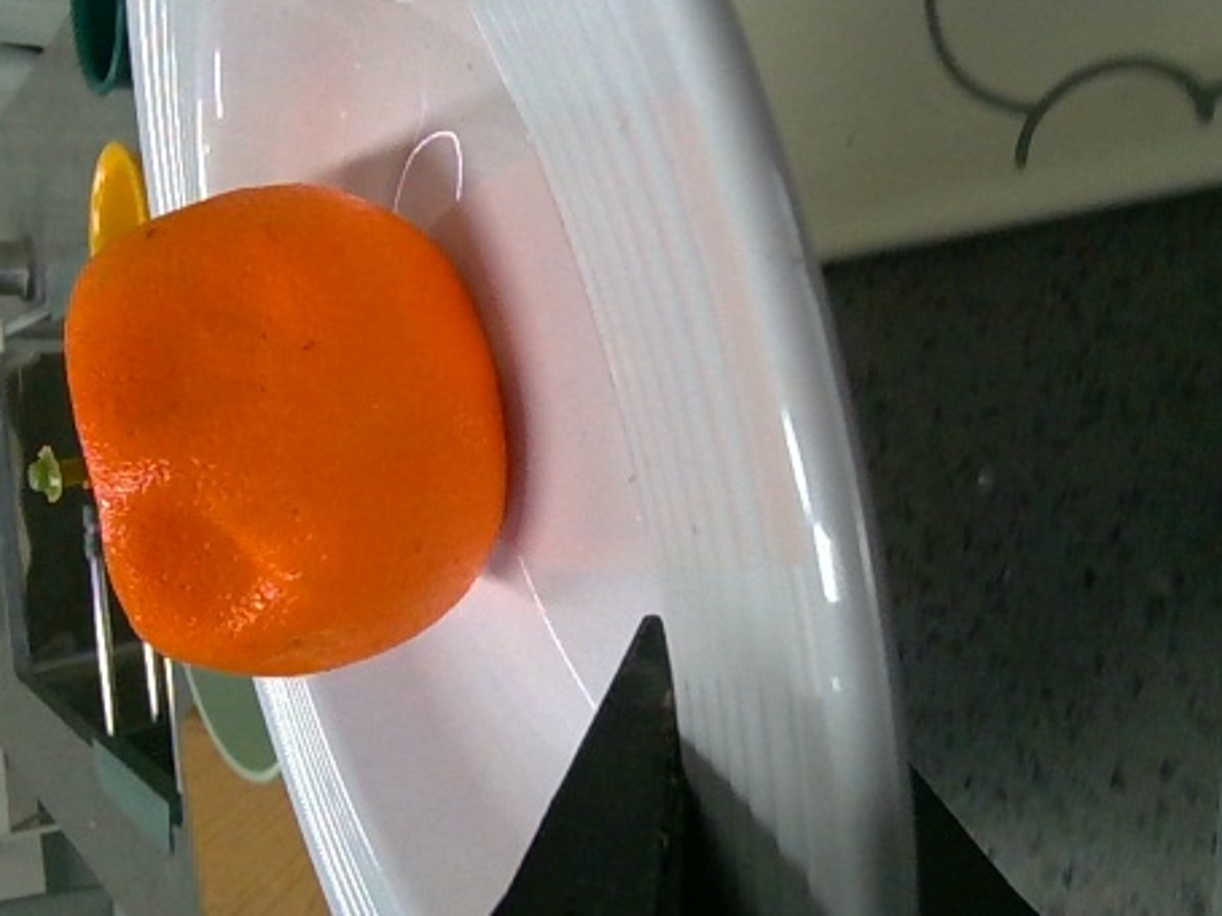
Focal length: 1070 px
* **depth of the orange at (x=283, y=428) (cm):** 13.9
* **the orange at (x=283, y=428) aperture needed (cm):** 5.8
